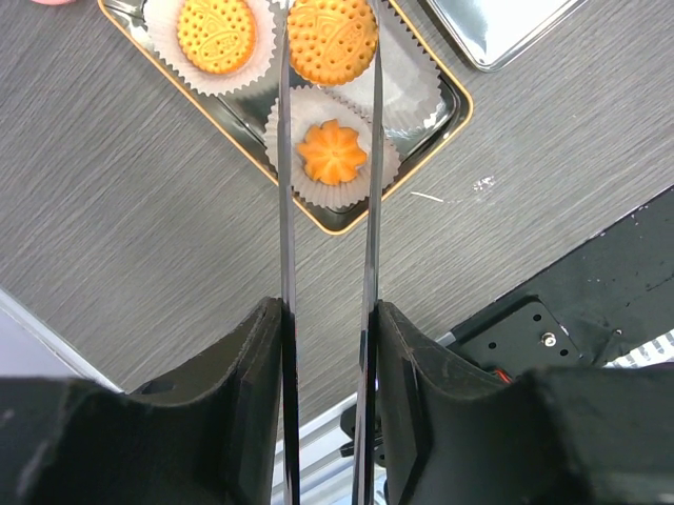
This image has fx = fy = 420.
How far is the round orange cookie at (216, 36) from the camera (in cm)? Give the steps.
True span: about 4.8 cm
Edges: (178, 36), (255, 36)
Span in the image = 255 - 178 = 77 px
Distance from the camera = focal length * true span / span in the image = 420 * 4.8 / 77 = 26.2 cm
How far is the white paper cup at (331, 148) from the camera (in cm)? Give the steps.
True span: about 7.3 cm
Edges: (331, 97), (331, 208)
Span in the image = 208 - 97 = 111 px
Distance from the camera = focal length * true span / span in the image = 420 * 7.3 / 111 = 27.6 cm
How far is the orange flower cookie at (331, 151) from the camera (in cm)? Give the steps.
True span: about 3.9 cm
Edges: (322, 126), (343, 182)
Span in the image = sqrt((343 - 322)^2 + (182 - 126)^2) = 60 px
Distance from the camera = focal length * true span / span in the image = 420 * 3.9 / 60 = 27.3 cm
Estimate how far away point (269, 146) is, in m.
0.285
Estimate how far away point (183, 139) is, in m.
0.291
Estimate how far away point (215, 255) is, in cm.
32.1
